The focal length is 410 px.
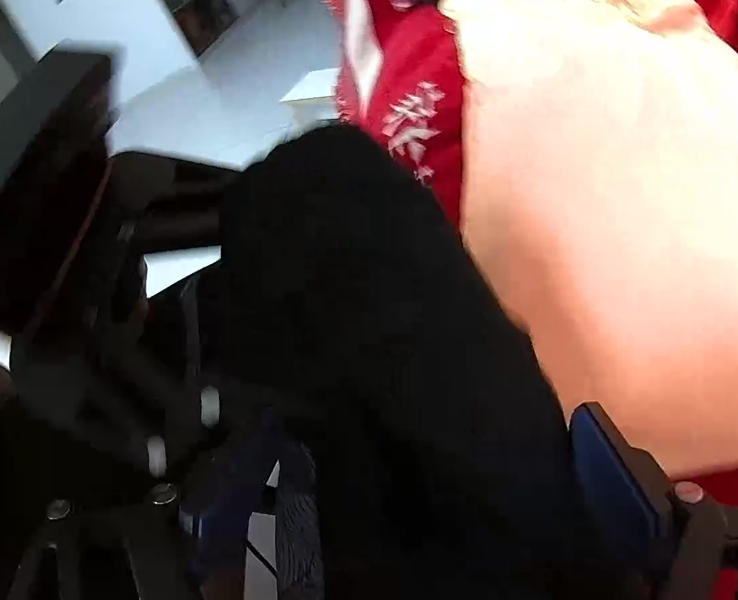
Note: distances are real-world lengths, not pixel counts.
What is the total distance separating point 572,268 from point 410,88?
0.262 m

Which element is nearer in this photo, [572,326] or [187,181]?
[187,181]

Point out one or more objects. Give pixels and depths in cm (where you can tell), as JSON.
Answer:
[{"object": "cream cushion", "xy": [648, 241], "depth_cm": 20.1}, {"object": "pants", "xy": [381, 343]}]

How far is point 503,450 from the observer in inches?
3.94

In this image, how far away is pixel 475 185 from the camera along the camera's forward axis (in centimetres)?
26.0

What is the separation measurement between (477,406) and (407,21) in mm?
594

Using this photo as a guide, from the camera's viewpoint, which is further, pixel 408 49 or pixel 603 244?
pixel 408 49

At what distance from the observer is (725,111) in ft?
0.721

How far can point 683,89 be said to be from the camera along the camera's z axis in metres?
0.243

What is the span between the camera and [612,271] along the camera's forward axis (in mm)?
201

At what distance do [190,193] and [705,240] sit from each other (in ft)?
0.905

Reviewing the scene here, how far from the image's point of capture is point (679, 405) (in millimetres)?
157

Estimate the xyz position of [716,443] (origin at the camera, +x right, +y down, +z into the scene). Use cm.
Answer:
(16.6, 7.3, 14.0)

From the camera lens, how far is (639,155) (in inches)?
9.02

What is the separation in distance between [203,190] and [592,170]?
23.2 cm

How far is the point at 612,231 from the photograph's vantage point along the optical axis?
0.695 ft

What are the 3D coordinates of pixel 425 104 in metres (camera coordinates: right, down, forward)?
(0.047, -0.176, 0.341)

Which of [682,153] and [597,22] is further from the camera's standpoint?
[597,22]
